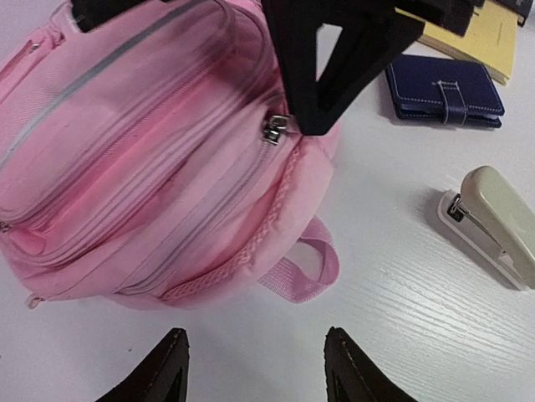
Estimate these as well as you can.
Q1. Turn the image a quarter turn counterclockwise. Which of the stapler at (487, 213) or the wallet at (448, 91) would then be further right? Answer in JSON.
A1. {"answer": "the stapler"}

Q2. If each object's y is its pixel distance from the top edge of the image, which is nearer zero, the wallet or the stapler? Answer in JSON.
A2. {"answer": "the wallet"}

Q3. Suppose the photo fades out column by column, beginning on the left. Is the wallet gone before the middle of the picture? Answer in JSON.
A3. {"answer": "no"}

